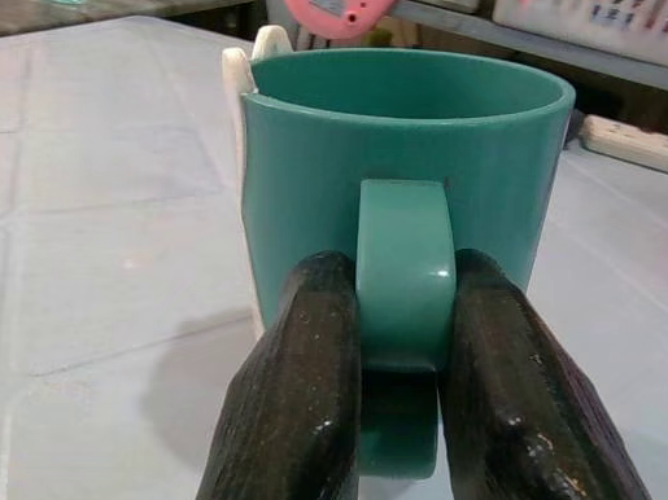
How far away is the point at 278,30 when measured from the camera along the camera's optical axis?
0.155m

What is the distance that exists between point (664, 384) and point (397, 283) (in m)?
0.234

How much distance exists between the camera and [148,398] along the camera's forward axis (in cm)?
19.1

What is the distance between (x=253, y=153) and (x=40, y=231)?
7.73 inches

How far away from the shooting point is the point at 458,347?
0.230ft

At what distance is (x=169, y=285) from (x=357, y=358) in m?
0.194

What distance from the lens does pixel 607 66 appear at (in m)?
0.538

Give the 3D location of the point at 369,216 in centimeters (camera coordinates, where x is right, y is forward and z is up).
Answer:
(0.6, 8.4, 0.5)

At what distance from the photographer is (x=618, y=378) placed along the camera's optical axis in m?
0.241

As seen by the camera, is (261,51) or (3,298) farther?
(3,298)

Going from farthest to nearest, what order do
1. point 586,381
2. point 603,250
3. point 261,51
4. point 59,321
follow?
point 603,250 > point 59,321 > point 261,51 > point 586,381

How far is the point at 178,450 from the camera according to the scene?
0.575ft

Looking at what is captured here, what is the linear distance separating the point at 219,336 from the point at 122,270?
0.204ft

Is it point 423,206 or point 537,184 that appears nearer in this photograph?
point 423,206

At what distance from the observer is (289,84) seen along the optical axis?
0.528ft

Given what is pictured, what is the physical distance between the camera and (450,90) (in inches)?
6.53

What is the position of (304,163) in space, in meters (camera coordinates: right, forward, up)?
(-0.005, 0.098, 0.016)

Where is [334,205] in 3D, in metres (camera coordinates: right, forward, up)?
(0.000, 0.099, 0.008)

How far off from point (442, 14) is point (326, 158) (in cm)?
55.0

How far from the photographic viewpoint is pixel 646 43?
1.699 ft

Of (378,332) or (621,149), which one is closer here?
(378,332)

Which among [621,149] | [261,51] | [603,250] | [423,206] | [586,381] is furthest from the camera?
[621,149]

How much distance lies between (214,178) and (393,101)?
188 mm
